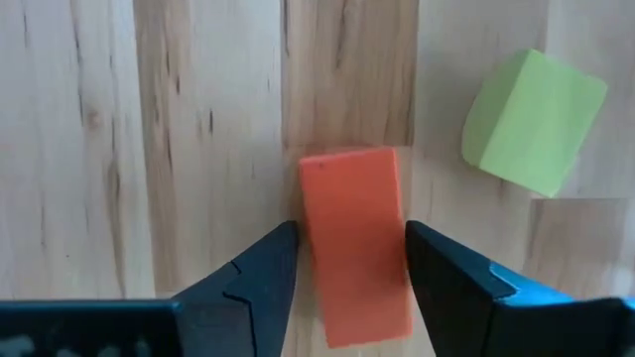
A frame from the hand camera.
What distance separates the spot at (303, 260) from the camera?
Approximately 10.8 centimeters
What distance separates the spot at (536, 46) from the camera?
Approximately 10.2 centimeters
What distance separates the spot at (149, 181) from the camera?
Approximately 9.8 centimeters
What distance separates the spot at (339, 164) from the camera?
Approximately 9.7 centimeters
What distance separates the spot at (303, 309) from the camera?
Approximately 10.9 centimeters
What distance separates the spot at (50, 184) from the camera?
Approximately 9.6 centimeters
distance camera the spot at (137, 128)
Approximately 9.5 centimeters
